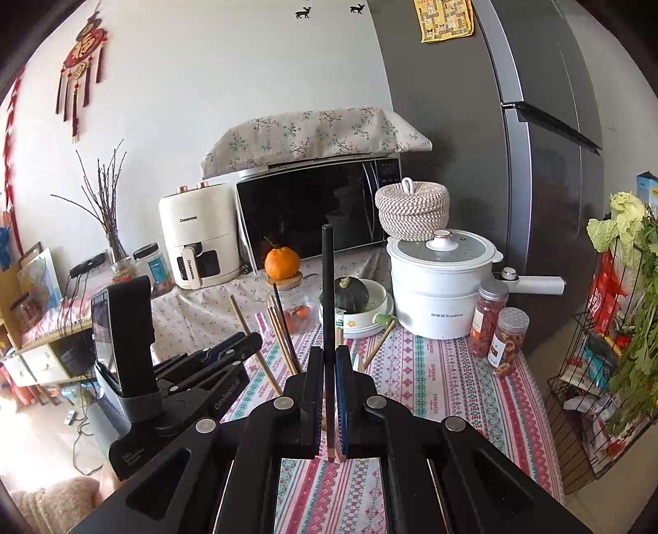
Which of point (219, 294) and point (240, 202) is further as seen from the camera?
point (219, 294)

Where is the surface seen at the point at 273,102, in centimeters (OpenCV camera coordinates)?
(-21.2, -69.5, 73.6)

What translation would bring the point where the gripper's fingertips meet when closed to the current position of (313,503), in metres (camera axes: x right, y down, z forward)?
(-0.023, 0.248, 0.116)

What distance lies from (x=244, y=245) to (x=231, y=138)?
325 mm

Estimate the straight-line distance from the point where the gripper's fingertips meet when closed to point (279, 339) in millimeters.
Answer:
203

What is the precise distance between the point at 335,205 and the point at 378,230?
15.1 centimetres

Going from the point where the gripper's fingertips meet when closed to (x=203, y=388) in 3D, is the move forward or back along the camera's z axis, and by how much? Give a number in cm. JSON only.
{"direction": "forward", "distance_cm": 2.0}

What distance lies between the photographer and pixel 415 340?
1.674ft

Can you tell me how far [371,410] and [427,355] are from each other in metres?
0.44

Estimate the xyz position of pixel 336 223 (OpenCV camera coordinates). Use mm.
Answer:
(15, -179, 676)

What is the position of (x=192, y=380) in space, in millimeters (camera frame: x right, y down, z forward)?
(-101, 67, 157)

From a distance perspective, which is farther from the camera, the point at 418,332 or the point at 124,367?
the point at 418,332

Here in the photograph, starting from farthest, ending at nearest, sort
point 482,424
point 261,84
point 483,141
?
point 261,84 > point 483,141 > point 482,424

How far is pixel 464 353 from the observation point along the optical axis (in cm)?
44.6

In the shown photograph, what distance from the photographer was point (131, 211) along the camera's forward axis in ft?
2.40

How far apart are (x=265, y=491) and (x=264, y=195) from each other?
0.62 metres

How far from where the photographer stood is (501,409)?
12.27 inches

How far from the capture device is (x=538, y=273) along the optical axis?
530mm

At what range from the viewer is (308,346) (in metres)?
0.55

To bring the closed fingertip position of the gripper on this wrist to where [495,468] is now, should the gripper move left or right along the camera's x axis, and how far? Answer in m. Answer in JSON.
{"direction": "right", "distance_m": 0.043}

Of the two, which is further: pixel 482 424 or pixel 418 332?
pixel 418 332

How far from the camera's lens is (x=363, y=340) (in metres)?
0.54

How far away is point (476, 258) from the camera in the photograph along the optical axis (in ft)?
1.34

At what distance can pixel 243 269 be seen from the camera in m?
0.75

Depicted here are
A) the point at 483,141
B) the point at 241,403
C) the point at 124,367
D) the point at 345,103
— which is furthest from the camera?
the point at 345,103

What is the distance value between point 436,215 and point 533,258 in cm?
31.4

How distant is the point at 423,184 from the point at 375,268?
1.056 feet
